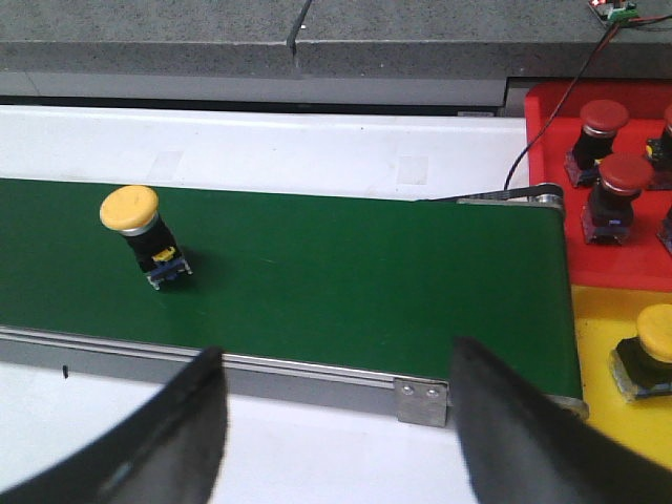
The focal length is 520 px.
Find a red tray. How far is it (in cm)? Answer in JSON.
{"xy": [637, 265], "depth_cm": 42.8}
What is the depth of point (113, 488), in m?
0.065
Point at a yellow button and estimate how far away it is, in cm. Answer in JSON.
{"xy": [129, 209], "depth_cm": 33.2}
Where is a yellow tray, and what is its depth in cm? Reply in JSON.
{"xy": [605, 312], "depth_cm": 39.8}
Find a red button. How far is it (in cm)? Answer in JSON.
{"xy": [601, 114], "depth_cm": 43.6}
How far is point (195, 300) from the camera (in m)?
0.376
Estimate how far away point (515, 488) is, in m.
0.073
